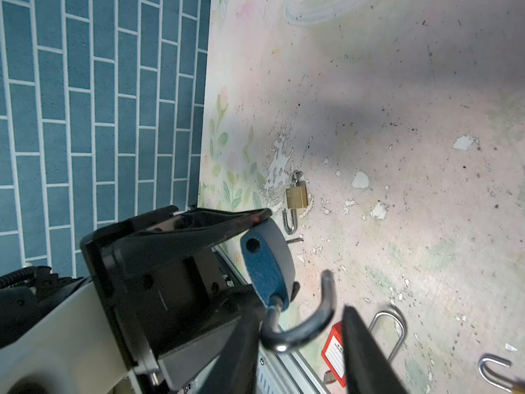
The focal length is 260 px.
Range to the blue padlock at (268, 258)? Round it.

The blue padlock at (268, 258) lies at roughly 0.13 m from the camera.

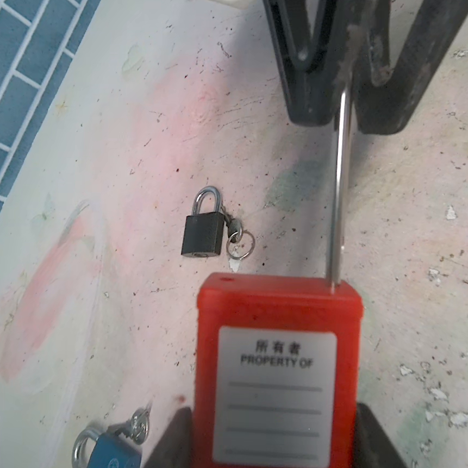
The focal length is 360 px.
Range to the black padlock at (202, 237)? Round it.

The black padlock at (202, 237) lies at roughly 0.26 m from the camera.

